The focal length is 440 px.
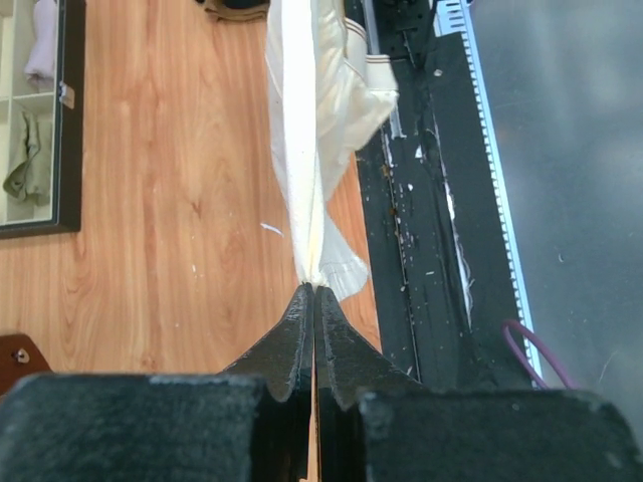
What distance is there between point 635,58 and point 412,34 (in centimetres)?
26.8

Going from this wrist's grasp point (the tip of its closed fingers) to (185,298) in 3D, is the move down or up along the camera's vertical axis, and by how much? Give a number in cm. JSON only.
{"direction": "down", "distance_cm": 5.1}

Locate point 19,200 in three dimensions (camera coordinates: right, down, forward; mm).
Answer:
(-368, -50, 523)

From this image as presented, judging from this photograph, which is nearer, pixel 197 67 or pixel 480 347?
pixel 480 347

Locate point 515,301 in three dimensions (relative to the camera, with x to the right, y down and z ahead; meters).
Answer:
(0.216, 0.068, 0.481)

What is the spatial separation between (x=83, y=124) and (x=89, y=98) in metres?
0.037

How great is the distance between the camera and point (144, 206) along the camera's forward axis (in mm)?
548

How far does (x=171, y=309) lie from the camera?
52.1cm

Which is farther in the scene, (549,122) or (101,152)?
(101,152)

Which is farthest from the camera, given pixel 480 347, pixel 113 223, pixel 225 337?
pixel 113 223

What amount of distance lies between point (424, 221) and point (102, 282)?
1.312 feet

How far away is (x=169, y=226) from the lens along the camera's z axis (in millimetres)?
540

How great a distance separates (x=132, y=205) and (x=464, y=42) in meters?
0.467

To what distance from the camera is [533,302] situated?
48.0 cm

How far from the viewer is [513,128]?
0.520 meters

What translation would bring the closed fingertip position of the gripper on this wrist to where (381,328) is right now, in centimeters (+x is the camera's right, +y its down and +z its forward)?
(7.1, 8.2, 34.9)

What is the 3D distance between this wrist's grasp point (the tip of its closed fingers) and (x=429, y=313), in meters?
0.370

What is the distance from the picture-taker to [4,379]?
1.498ft

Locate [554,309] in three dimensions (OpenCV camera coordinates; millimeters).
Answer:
(256, 76, 477)

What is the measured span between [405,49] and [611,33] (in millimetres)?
250

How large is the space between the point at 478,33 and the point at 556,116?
14.3 centimetres

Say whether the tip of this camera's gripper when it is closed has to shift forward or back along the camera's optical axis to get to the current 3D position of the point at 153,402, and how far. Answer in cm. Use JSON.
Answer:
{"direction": "back", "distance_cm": 11.6}

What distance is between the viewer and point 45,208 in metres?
0.544

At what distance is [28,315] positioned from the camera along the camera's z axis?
0.536 meters

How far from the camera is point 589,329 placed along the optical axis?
1.542ft

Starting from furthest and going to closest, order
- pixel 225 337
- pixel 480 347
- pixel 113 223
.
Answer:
pixel 113 223 > pixel 225 337 > pixel 480 347

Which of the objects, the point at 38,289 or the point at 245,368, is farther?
the point at 38,289
